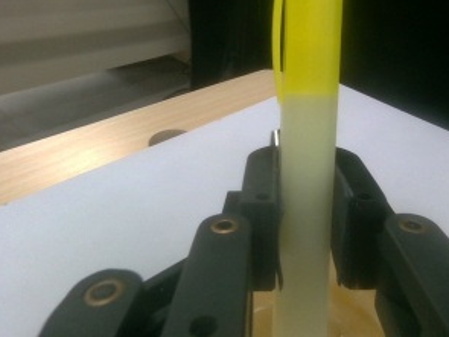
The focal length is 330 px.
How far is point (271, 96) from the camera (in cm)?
46.2
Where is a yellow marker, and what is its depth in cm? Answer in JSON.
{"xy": [309, 78], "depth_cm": 8.5}
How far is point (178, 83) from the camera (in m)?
1.870
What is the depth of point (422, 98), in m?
0.607
